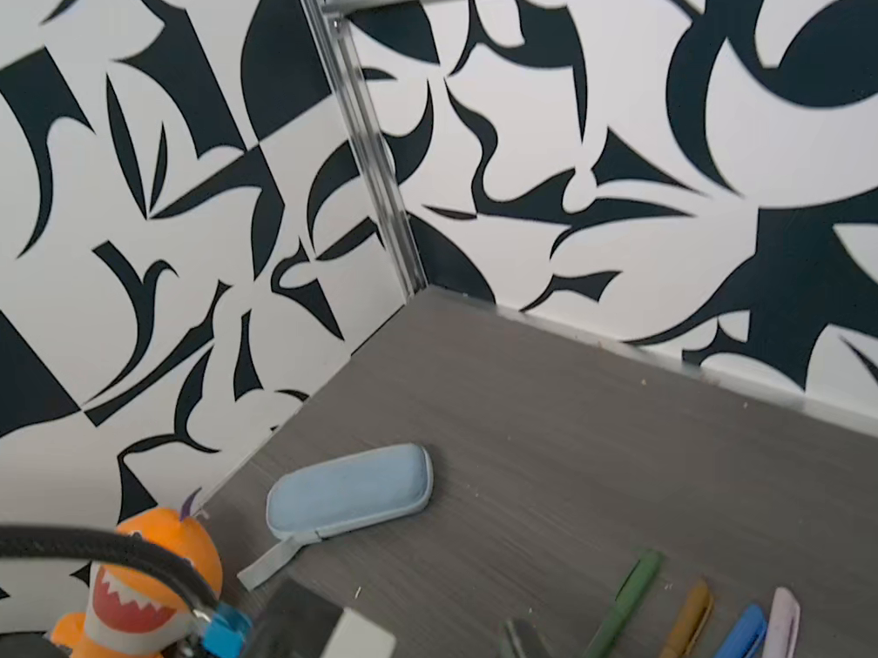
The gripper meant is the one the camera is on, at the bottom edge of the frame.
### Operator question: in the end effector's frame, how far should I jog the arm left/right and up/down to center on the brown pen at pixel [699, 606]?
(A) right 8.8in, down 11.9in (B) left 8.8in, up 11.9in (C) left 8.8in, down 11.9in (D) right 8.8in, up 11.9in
(A)

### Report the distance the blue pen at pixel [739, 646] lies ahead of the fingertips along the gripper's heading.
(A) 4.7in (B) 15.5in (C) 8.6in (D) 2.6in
(C)

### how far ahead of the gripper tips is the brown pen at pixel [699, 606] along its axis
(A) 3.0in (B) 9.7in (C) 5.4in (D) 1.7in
(B)

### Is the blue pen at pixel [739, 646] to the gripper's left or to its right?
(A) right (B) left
(A)

